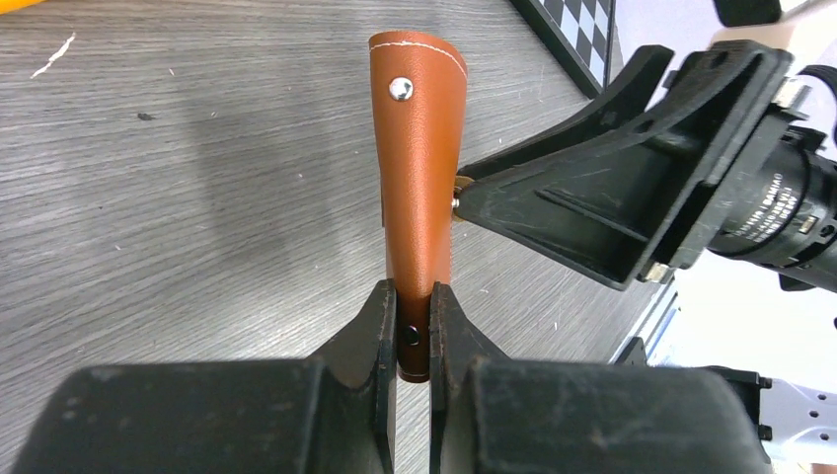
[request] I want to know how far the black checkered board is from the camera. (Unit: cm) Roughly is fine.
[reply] Approx. 48cm.
